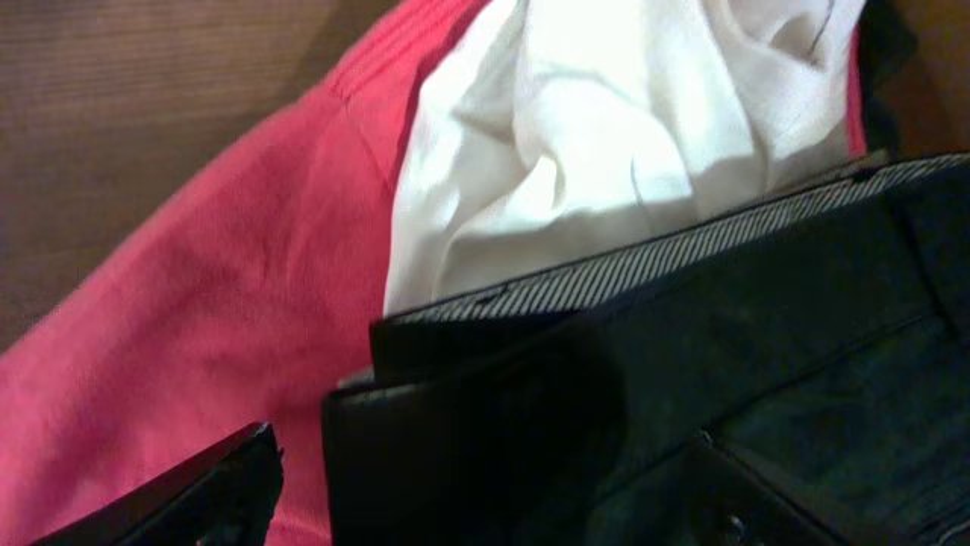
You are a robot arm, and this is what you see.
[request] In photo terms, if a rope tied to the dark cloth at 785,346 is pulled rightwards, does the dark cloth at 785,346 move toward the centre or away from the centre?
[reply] away from the centre
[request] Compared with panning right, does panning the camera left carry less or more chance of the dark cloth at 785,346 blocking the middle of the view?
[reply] less
